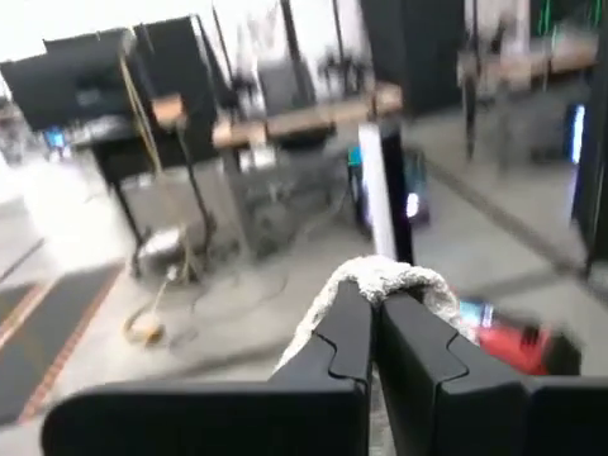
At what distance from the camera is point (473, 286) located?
83.61 inches

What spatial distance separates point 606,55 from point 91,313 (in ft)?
10.538

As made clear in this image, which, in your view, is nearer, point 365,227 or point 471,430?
point 471,430

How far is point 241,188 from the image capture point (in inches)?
116.17

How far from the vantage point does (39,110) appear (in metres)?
2.632

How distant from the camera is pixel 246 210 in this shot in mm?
3063

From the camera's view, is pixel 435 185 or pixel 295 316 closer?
pixel 295 316

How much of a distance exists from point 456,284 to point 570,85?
6.946 feet

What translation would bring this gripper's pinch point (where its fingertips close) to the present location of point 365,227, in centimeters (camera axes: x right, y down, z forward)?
(44.8, -2.4, 296.0)

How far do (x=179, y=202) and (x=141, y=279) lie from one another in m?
0.703

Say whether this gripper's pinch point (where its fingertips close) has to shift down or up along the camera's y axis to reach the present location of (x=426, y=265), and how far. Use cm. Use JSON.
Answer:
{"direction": "down", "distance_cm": 20.5}

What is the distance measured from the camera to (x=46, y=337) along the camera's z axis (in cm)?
265.9

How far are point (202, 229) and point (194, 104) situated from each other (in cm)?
99.3

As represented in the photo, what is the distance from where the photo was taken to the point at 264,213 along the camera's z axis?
3.328 m

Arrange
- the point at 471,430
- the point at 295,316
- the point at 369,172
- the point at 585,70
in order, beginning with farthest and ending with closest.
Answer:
the point at 585,70, the point at 295,316, the point at 369,172, the point at 471,430

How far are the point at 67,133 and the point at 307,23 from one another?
6.748 feet

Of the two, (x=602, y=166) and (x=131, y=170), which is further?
(x=131, y=170)

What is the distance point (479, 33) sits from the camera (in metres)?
3.335

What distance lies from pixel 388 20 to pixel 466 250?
7.746 ft

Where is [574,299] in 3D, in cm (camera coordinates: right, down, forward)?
(128.9, 34.1, 185.3)

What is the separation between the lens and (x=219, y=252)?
10.678ft

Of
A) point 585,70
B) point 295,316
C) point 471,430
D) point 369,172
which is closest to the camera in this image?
point 471,430

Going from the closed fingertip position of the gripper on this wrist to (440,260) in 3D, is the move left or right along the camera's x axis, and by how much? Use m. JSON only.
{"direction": "right", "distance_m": 0.808}

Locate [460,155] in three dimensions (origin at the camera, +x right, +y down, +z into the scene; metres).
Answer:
(1.598, -0.743, 4.085)

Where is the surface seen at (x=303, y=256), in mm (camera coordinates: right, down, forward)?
(0, 201, 2900)

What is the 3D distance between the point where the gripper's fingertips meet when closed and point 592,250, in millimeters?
2311

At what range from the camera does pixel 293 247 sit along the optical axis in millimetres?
3055
